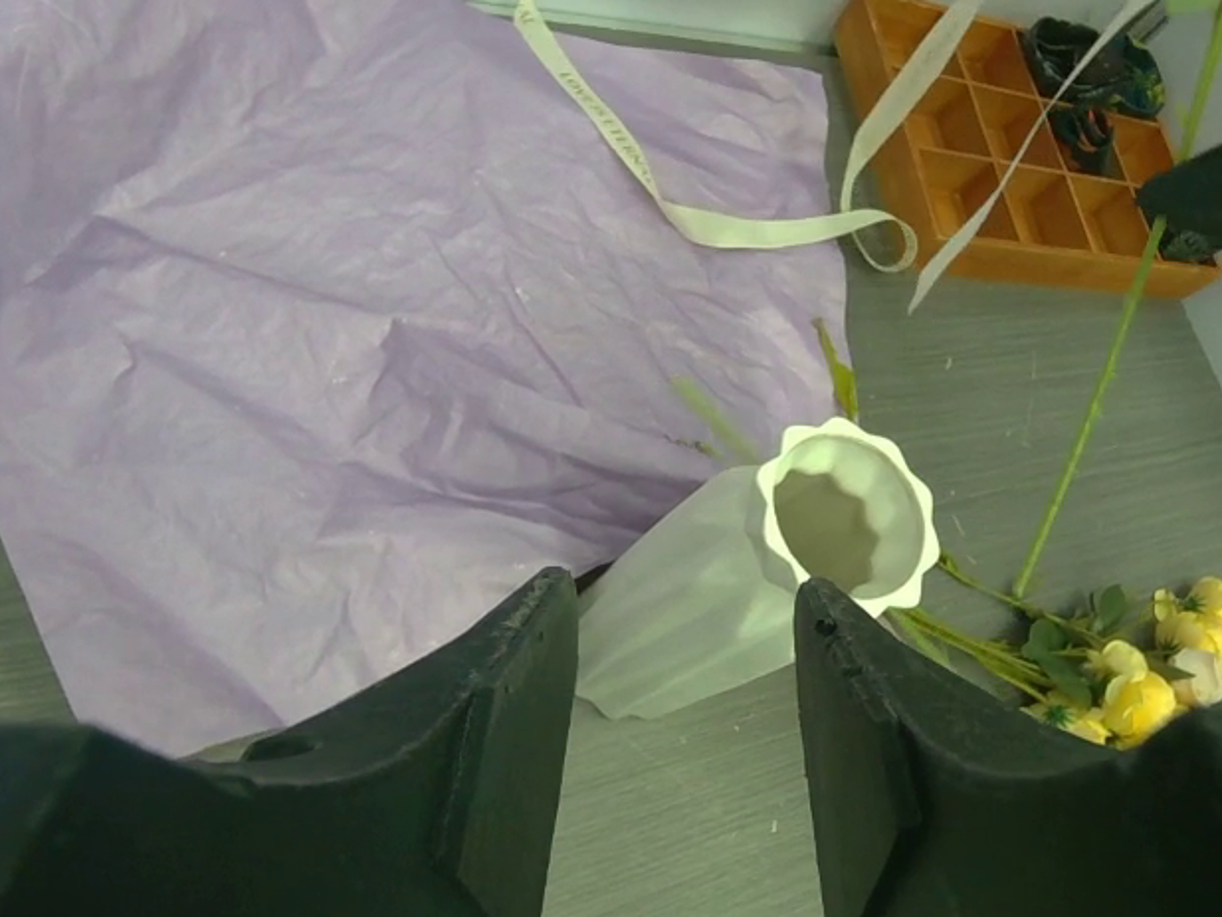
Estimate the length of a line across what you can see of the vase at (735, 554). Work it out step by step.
Real size: about 7.4 cm
Edges: (703, 488), (788, 665)
Size in the image = sqrt((788 - 703)^2 + (665 - 488)^2) = 196 px
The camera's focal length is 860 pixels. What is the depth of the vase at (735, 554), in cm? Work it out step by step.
Distance from the camera = focal length * real size / size in the image = 860 * 7.4 / 196 = 32.5 cm
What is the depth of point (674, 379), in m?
0.56
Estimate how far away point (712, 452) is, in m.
0.56
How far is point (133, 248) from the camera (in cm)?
45.0
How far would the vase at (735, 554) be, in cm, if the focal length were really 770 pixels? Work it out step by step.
Distance from the camera = focal length * real size / size in the image = 770 * 7.4 / 196 = 29.1 cm
